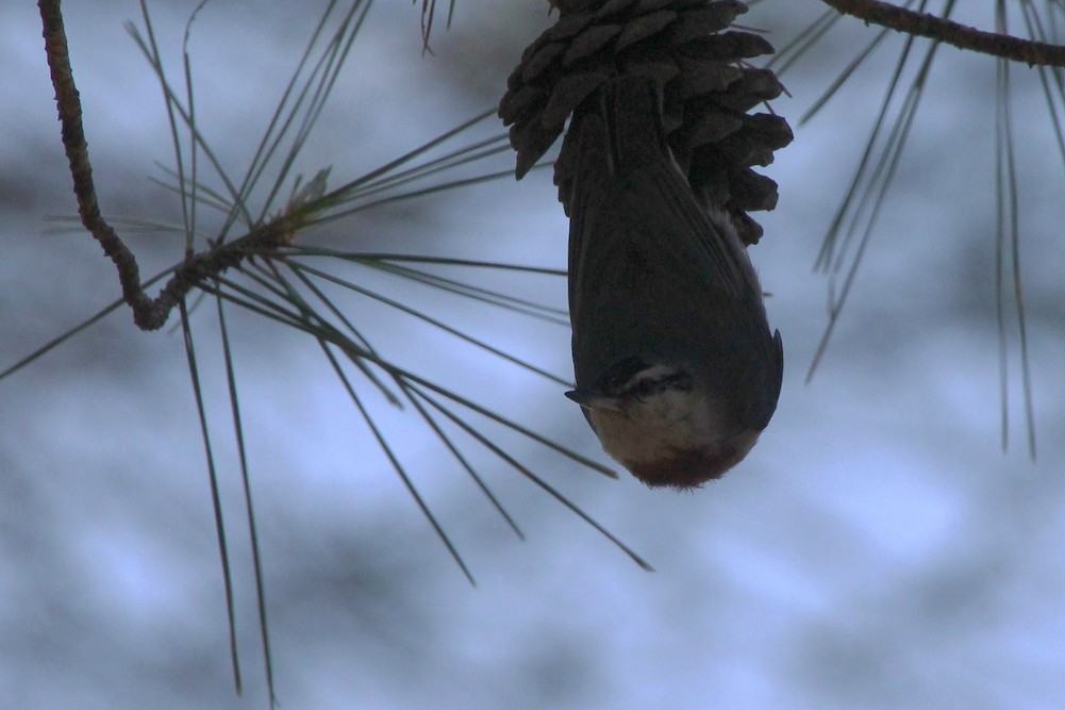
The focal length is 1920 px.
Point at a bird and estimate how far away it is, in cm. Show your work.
Position in the image: (660, 299)
Edges: (606, 81), (702, 483)
Size in the image = √((702 − 606)² + (483 − 81)²) = 413 px
Real size ≈ 9.8 cm
Depth = focal length × real size ÷ size in the image = 1920 × 9.8 ÷ 413 = 45.6 cm
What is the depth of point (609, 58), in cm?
43.5
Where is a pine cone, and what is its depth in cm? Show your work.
Position in the image: (681, 79)
Edges: (528, 48), (791, 132)
Size in the image = √((791 − 528)² + (132 − 48)²) = 276 px
Real size ≈ 6.3 cm
Depth = focal length × real size ÷ size in the image = 1920 × 6.3 ÷ 276 = 43.8 cm
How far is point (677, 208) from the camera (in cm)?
45.2
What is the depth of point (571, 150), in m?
0.450
